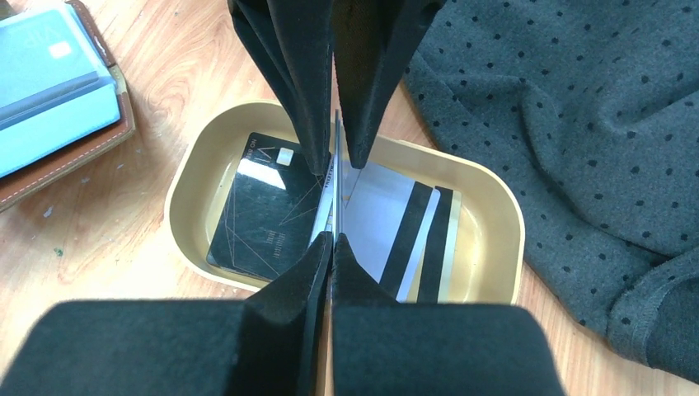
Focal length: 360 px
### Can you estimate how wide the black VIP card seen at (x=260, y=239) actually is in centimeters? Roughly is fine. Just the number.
5

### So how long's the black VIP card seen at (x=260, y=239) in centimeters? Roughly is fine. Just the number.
9

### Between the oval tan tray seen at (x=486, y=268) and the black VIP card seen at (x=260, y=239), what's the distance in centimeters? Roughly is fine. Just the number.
14

